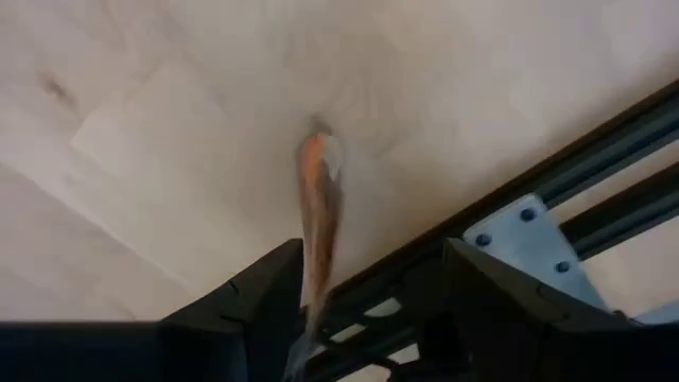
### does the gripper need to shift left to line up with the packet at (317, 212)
yes

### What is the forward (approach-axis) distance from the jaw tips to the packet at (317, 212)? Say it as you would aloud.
one hundred twelve millimetres

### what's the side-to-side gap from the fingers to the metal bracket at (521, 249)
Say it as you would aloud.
one hundred five millimetres right

